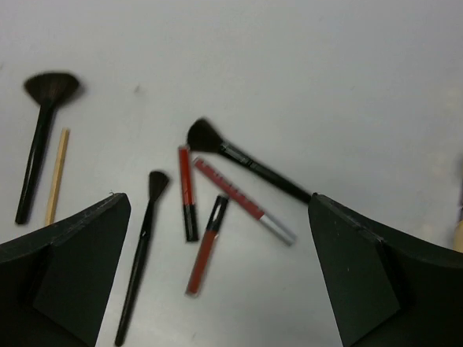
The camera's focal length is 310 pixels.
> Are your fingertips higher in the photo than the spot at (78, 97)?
no
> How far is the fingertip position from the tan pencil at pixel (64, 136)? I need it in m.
0.281 metres
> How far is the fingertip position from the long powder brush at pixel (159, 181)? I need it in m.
0.188 metres
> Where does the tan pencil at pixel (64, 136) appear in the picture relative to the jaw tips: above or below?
above
